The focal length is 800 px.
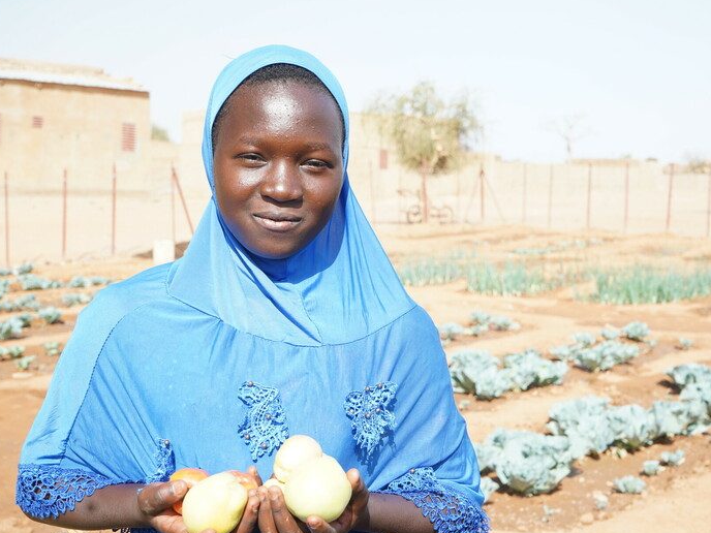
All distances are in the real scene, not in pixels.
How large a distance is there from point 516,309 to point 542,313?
1.48ft

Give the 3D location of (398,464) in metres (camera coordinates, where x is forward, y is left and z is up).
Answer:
(1.81, -0.10, -0.45)

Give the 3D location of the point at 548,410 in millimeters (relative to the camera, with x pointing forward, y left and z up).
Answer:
(6640, -1614, -1207)

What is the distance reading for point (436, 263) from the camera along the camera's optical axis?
14462mm

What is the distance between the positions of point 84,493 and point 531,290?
11.3 metres

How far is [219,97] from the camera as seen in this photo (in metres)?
1.73

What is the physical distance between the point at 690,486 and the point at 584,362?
111 inches

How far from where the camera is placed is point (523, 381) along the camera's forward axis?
23.1ft

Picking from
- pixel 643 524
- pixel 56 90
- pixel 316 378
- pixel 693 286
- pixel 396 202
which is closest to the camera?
pixel 316 378

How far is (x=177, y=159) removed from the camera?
3164 centimetres

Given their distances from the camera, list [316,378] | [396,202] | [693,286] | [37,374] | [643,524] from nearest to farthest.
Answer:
[316,378], [643,524], [37,374], [693,286], [396,202]

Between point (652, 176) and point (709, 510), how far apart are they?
36166mm

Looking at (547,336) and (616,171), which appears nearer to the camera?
(547,336)

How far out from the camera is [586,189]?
36.9m

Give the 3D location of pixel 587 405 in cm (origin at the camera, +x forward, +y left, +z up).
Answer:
(596, -175, -105)

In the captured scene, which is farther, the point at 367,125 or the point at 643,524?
the point at 367,125

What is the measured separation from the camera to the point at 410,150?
28178mm

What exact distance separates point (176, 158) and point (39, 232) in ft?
34.5

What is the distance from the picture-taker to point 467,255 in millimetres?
16529

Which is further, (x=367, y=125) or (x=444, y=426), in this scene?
(x=367, y=125)

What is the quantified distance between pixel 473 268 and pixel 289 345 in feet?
37.0

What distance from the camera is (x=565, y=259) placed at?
54.0 ft

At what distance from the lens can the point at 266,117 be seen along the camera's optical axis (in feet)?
5.44
